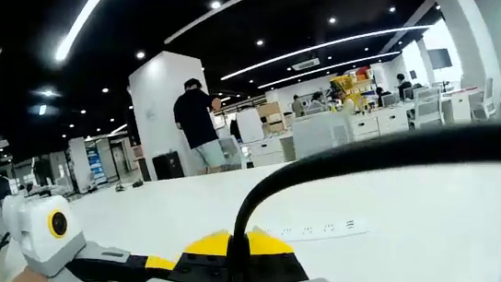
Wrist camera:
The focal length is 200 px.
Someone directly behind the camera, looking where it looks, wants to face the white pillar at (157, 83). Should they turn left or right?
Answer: Left.
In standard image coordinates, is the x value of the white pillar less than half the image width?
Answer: Yes.
